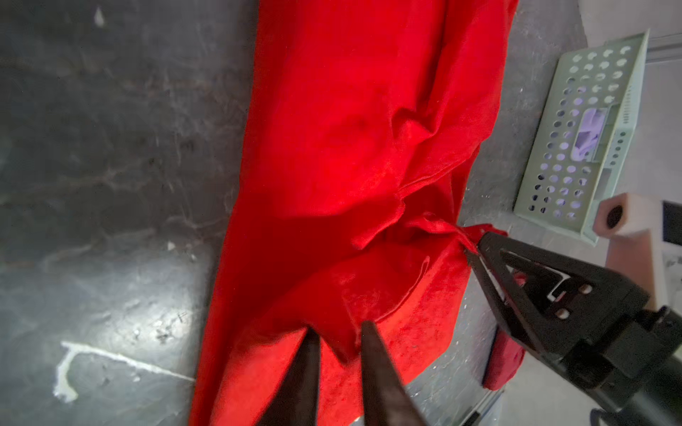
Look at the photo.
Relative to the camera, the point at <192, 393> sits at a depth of 12.4 centimetres.
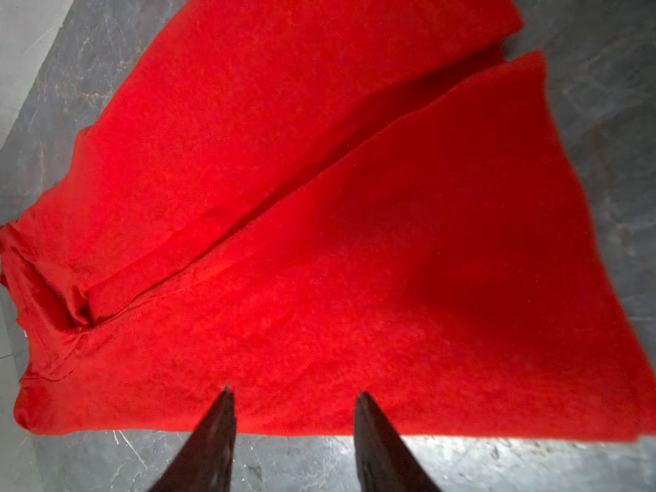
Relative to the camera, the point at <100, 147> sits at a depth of 20.1 centimetres.
